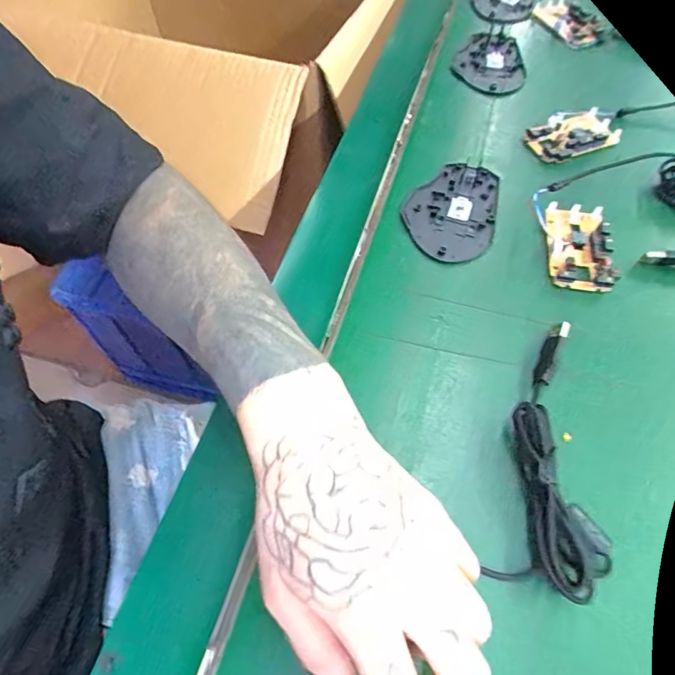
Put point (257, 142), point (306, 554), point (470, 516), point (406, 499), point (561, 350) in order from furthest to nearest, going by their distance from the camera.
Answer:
point (257, 142) > point (561, 350) > point (470, 516) > point (406, 499) > point (306, 554)

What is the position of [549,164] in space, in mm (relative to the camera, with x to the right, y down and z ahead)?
(194, -159, 421)

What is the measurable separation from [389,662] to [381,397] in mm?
150

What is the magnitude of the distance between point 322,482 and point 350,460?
0.054 feet

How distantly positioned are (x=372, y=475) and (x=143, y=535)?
0.248 m

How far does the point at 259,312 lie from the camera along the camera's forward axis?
0.796 feet

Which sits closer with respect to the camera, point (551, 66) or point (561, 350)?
point (561, 350)

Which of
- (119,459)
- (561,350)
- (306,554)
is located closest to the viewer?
(306,554)

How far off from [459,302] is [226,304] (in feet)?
0.568

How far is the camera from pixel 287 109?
48.5cm

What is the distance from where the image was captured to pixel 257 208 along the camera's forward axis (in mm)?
502

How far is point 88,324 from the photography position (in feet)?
1.572

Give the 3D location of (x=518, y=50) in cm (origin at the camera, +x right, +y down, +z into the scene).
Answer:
(20.3, -32.1, 51.6)

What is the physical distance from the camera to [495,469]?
28.0 cm

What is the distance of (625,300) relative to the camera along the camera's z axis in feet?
1.126

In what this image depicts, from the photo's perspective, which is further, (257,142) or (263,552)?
(257,142)

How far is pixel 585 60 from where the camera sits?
0.533m

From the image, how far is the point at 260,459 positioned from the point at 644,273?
0.325 meters

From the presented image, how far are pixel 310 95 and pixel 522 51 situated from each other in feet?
0.812

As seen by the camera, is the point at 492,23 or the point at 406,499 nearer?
the point at 406,499

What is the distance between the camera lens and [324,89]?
0.499 m

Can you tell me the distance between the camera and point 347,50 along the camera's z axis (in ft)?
2.815

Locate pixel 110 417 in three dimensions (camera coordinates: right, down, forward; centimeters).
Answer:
(-20.9, 7.4, 42.3)
